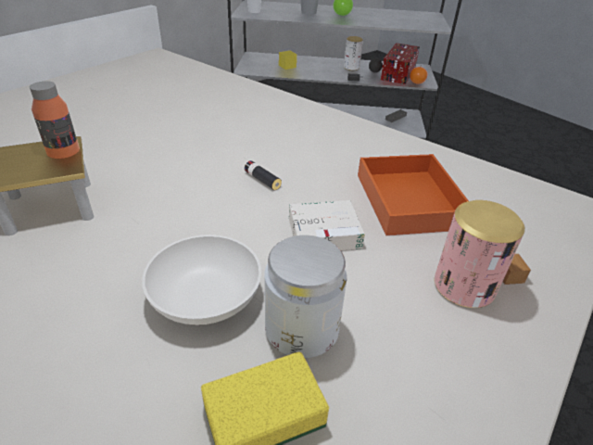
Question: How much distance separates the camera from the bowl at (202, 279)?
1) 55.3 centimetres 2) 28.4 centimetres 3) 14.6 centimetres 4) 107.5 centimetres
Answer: 1

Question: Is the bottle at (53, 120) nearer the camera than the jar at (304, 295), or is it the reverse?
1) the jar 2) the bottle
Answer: 1

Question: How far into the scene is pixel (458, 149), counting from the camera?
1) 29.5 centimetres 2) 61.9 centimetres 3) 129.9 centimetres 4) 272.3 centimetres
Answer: 4

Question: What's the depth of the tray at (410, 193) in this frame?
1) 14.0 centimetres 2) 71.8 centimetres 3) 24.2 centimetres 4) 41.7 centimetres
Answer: 2

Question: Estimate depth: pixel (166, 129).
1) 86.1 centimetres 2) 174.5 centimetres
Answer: 1

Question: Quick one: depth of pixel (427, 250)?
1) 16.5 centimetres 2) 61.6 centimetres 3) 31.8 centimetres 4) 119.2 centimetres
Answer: 2

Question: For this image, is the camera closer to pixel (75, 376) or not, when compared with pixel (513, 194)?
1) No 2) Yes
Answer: 2

